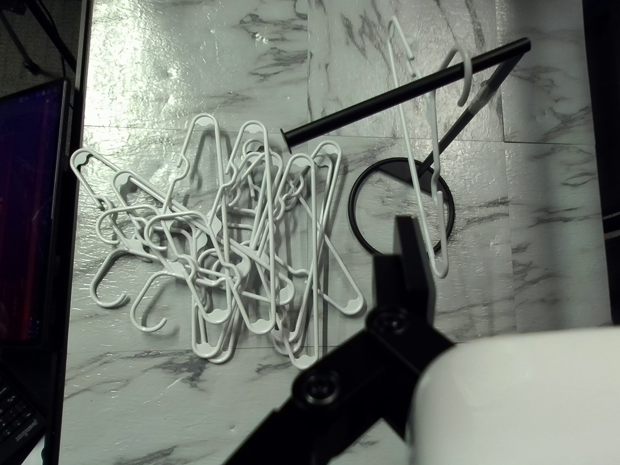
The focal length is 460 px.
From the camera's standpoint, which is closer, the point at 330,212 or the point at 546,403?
the point at 546,403

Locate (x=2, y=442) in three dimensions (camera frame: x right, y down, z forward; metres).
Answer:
(-0.487, 0.335, 0.774)

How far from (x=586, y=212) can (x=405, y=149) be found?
305 mm

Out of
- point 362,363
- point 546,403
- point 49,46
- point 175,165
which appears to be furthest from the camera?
point 49,46

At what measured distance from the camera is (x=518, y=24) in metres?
0.735

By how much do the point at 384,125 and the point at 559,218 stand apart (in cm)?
30.9

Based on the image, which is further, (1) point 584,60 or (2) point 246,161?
(1) point 584,60

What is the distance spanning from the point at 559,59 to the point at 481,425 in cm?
83.2

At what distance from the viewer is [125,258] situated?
0.640 metres

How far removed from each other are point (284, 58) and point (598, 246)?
1.855ft

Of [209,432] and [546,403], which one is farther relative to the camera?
[209,432]

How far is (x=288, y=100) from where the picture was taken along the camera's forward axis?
0.690 metres

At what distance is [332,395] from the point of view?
9.0 centimetres

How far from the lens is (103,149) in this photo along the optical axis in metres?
0.662

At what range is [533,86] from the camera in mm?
717

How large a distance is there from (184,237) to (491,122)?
19.53 inches

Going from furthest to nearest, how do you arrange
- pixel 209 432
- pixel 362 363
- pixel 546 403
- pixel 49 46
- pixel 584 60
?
pixel 49 46 > pixel 584 60 > pixel 209 432 > pixel 362 363 > pixel 546 403

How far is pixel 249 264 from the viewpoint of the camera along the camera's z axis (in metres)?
0.639

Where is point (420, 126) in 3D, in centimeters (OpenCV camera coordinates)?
(17.0, -16.4, 69.6)

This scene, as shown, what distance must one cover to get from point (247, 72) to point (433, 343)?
0.665m

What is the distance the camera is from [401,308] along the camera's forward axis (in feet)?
0.341

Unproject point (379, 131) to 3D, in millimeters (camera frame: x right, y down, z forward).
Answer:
(107, -154, 691)

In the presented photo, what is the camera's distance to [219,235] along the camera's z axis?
0.648 metres
